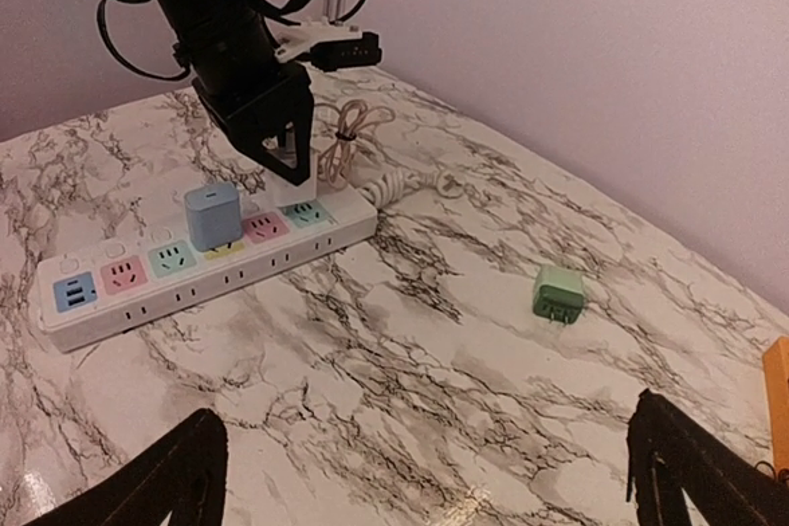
Is the small blue-grey block on the left or right of the gripper as seen in the photo?
A: left
B: right
Answer: A
How far must the end effector move forward until its tips are level with the power strip located at 112,287?
A: 171 millimeters
B: 407 millimeters
C: 111 millimeters
D: 264 millimeters
Answer: A
what sideways move puts the gripper in line with the power strip located at 112,287?
A: 227 millimeters left
B: 227 millimeters right
Answer: A
What is the remaining forward travel for the fingers to reach the small blue-grey block?
A: 230 millimeters
B: 150 millimeters
Answer: A
